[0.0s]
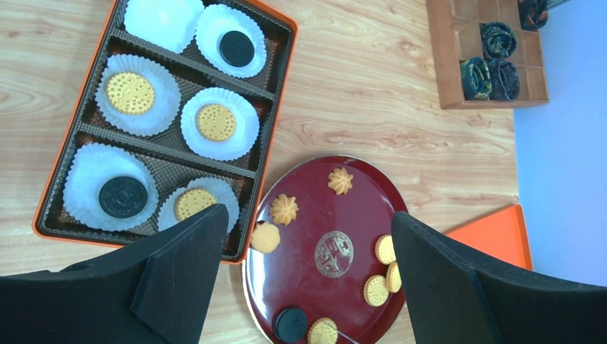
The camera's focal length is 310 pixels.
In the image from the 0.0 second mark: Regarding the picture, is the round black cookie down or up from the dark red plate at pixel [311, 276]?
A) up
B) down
A
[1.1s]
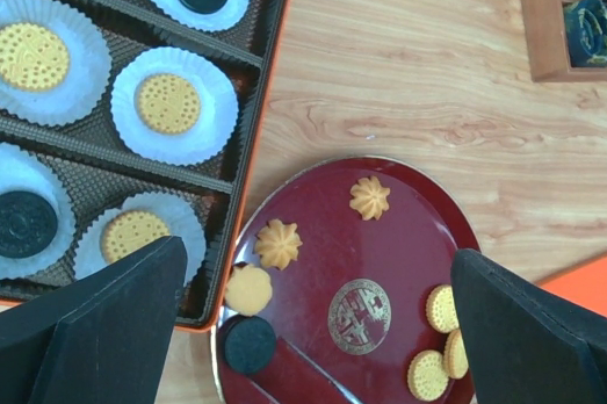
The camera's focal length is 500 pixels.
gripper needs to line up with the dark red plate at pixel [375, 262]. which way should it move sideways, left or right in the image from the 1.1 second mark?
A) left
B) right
B
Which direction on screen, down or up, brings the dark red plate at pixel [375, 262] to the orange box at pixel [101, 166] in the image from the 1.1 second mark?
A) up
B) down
A
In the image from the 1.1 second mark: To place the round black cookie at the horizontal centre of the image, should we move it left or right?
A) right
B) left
A
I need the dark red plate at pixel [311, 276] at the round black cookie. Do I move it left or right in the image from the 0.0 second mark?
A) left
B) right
A
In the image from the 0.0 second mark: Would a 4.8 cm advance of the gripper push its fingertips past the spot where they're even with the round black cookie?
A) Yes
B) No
B
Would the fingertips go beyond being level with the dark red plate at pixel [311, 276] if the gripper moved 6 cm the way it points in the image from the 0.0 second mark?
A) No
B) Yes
A
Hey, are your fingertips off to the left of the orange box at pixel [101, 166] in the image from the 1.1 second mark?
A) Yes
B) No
B
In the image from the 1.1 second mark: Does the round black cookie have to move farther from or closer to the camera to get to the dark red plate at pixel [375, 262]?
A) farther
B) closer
A
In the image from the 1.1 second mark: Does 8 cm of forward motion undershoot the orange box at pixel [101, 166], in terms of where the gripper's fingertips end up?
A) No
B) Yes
B
